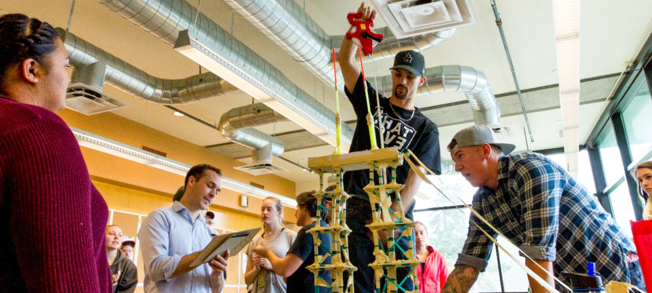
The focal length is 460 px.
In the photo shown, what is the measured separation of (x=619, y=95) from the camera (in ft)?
21.7

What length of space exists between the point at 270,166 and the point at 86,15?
3308 millimetres

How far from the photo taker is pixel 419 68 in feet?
5.94

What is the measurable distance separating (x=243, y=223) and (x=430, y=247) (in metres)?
5.92

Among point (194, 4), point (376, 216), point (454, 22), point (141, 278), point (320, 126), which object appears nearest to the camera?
point (376, 216)

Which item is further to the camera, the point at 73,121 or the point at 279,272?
the point at 73,121

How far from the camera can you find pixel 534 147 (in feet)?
31.2

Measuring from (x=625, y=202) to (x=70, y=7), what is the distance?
8290 millimetres

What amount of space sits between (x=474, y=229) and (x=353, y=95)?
840 millimetres

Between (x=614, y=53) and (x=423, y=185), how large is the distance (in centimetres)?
427

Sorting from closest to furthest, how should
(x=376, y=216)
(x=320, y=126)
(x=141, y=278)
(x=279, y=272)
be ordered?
1. (x=376, y=216)
2. (x=279, y=272)
3. (x=320, y=126)
4. (x=141, y=278)

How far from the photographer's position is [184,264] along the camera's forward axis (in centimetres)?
222

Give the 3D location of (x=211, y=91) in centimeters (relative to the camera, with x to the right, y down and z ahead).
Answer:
(-135, -64, 540)

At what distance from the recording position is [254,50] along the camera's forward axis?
17.8ft

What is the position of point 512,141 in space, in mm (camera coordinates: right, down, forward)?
(3650, -90, 9000)

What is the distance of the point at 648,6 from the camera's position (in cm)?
477

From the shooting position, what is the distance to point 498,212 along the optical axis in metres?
2.01

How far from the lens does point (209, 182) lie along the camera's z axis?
261 cm

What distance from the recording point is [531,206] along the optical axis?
5.55 ft

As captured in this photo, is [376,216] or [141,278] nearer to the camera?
[376,216]

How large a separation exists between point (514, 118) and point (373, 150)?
7.47 meters

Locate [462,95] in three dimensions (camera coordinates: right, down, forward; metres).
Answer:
(2.03, -0.76, 6.81)

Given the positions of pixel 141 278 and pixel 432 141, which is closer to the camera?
pixel 432 141
